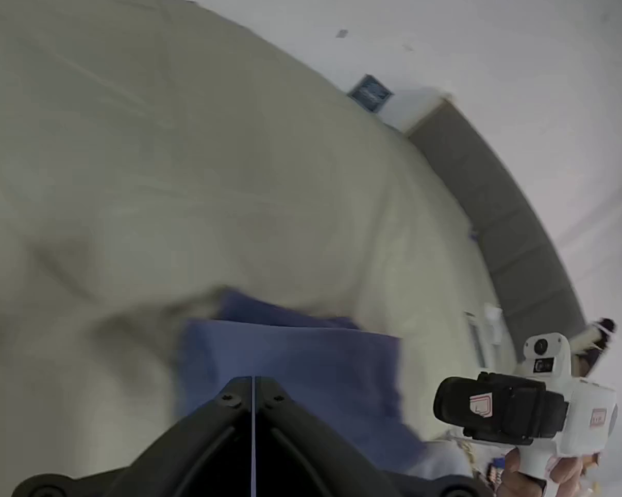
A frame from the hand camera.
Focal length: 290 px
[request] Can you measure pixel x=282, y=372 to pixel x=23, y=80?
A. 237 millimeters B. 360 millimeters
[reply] B. 360 millimeters
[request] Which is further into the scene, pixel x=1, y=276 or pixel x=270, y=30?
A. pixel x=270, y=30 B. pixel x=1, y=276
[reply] A. pixel x=270, y=30
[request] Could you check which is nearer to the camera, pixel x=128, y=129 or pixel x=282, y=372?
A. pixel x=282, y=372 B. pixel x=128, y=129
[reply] A. pixel x=282, y=372
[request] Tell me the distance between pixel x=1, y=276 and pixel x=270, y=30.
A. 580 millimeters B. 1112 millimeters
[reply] B. 1112 millimeters
